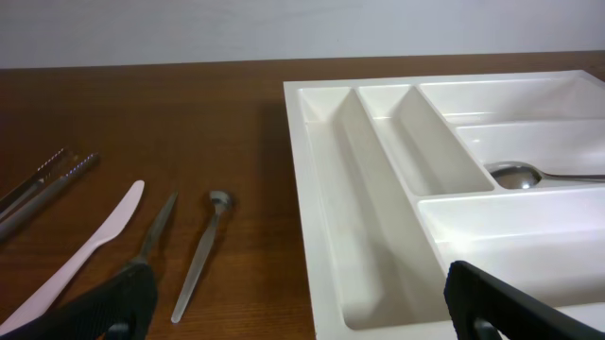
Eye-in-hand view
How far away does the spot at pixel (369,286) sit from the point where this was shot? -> 9.6 inches
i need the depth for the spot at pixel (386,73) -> 21.6 inches
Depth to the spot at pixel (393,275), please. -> 9.9 inches
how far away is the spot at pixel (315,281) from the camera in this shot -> 7.7 inches
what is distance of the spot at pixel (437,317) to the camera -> 8.3 inches
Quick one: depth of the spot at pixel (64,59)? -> 21.9 inches
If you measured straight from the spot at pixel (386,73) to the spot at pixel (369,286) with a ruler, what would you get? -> 16.4 inches
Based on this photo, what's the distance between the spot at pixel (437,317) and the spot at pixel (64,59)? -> 27.7 inches
